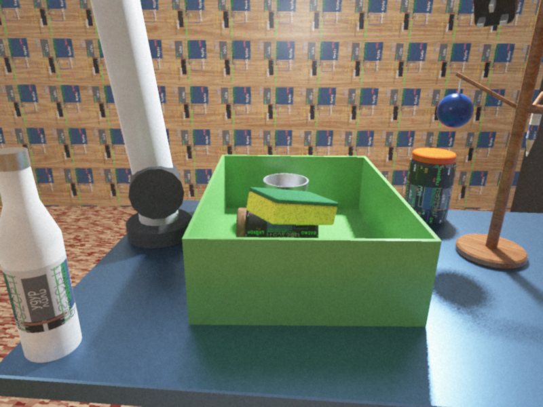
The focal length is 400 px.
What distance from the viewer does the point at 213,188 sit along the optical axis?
67.4 cm

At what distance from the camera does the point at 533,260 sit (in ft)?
2.188

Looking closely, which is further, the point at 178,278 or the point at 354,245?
the point at 178,278

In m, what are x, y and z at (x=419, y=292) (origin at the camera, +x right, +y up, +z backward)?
(0.181, -0.108, -0.485)

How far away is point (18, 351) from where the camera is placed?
45.4 centimetres

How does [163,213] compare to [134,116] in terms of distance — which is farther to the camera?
[163,213]

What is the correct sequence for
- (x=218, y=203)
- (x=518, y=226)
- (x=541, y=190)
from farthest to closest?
1. (x=541, y=190)
2. (x=518, y=226)
3. (x=218, y=203)

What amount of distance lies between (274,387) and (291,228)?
27.0cm

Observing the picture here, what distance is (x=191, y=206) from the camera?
0.883 metres

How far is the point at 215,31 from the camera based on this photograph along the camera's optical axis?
8.810 ft

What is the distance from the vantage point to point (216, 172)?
0.715 metres

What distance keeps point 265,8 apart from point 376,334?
2601 mm

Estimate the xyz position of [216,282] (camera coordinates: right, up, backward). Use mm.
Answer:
(-66, -95, -480)

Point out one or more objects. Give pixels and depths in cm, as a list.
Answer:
- marker (532,131): 67.7 cm
- sponge (291,207): 53.7 cm
- bottle (34,264): 40.0 cm
- ball (455,110): 64.3 cm

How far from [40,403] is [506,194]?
156.5 centimetres

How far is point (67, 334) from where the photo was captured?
0.445 m

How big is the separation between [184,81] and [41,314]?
2597 millimetres

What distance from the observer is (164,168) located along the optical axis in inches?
26.13
